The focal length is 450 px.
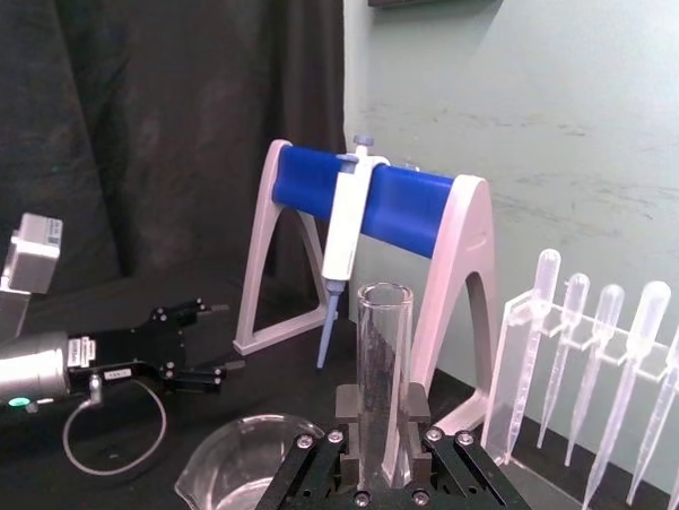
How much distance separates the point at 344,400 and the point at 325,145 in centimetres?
84.3

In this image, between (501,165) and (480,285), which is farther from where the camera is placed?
(501,165)

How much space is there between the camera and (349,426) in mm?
140

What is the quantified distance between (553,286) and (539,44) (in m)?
0.470

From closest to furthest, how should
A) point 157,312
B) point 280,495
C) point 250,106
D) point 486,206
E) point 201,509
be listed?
point 280,495
point 201,509
point 486,206
point 157,312
point 250,106

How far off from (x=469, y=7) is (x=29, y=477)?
83.0 centimetres

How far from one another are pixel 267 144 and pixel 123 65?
27.8 centimetres

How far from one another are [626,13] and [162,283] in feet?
2.608

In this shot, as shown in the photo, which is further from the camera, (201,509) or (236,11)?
(236,11)

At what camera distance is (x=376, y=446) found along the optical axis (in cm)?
14.0

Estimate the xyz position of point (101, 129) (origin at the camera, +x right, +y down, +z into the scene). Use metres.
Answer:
(-0.376, -0.198, 0.706)

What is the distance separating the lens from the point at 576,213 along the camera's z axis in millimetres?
669

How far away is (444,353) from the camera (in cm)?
95.9

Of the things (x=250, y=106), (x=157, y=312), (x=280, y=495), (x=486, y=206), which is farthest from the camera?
(x=250, y=106)

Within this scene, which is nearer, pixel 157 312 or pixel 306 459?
pixel 306 459

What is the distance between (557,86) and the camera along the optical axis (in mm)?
639

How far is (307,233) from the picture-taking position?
2.043 ft

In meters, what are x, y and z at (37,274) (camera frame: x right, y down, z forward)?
(-0.206, 0.013, 0.304)

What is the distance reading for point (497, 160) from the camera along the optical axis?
2.426 ft

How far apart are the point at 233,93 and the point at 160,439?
0.602 meters

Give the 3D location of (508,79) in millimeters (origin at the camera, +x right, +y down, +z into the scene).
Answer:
(265, -273, 689)

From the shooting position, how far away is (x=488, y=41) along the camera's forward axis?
69.3 centimetres

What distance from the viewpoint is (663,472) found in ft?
2.276
